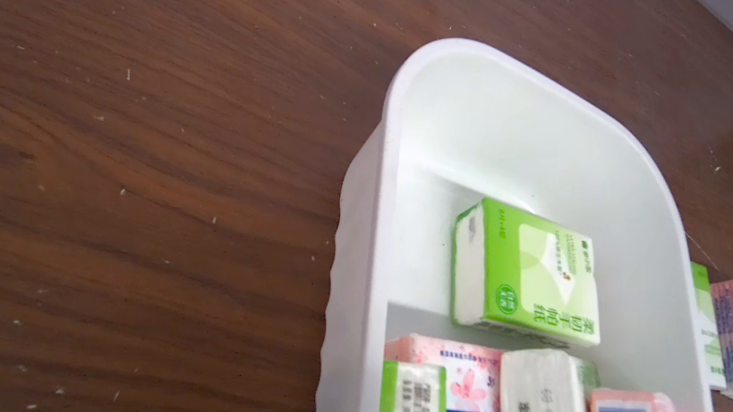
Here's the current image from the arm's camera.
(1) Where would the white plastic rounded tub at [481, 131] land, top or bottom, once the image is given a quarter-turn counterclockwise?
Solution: Top
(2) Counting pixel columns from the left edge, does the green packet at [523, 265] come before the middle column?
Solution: No
